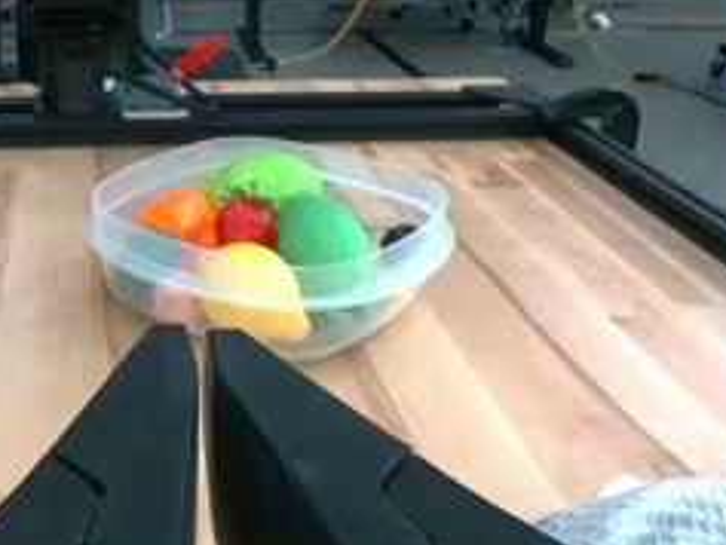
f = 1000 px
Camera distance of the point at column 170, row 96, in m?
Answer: Approximately 0.746 m.
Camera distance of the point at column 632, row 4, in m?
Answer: Approximately 5.069 m.
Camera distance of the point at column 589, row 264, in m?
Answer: Approximately 0.602 m.
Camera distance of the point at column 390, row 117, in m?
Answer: Approximately 0.796 m.
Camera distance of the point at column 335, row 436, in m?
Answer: Approximately 0.080 m.
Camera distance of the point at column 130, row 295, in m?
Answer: Approximately 0.479 m.
